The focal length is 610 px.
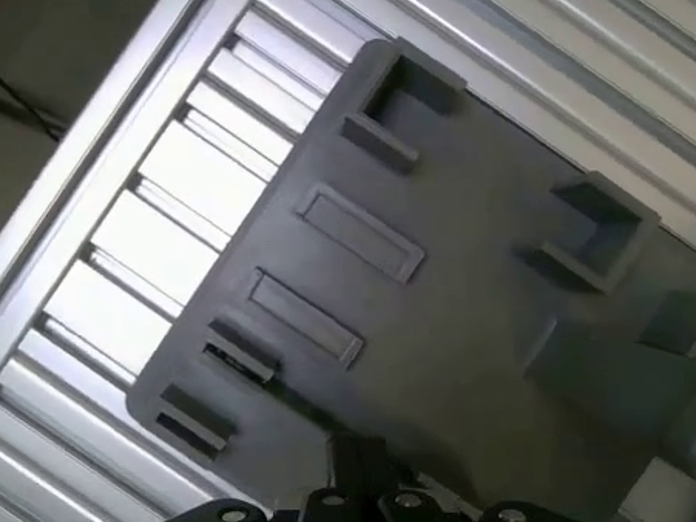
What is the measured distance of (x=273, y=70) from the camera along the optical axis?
0.932 feet

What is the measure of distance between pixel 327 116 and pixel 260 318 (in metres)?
0.097

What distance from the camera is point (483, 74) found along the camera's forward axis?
28.8cm

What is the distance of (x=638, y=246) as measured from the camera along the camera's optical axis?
0.247 metres

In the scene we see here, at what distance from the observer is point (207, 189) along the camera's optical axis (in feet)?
0.920

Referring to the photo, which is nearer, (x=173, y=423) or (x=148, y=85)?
(x=173, y=423)

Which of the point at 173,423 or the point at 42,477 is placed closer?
the point at 173,423

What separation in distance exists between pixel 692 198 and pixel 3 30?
118.0 cm

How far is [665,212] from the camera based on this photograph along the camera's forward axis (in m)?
0.291

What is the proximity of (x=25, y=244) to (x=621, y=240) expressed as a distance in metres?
0.263

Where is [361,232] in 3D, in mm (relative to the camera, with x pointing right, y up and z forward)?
(6, 13, 269)

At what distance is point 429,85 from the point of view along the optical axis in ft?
0.835

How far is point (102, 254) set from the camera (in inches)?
11.05

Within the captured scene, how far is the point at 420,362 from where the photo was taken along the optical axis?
0.278m

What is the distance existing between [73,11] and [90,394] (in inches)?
40.39

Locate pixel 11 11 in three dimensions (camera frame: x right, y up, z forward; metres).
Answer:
(-0.616, 0.458, 1.073)

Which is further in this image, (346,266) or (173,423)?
(346,266)

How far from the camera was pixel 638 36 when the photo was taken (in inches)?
11.47

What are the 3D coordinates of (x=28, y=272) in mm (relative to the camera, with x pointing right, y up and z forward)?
(-152, -5, 280)

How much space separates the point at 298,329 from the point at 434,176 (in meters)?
0.092

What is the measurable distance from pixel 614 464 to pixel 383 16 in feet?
0.770
